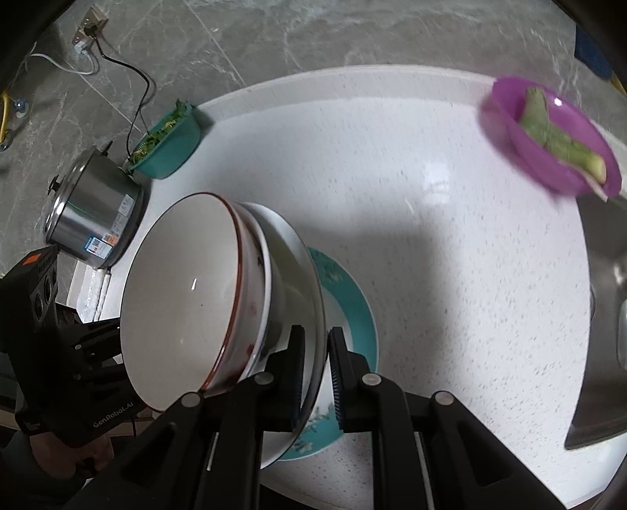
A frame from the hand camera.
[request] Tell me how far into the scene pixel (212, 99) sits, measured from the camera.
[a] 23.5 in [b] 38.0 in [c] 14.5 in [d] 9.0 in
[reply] c
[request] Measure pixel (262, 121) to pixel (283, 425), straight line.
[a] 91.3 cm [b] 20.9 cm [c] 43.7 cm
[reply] c
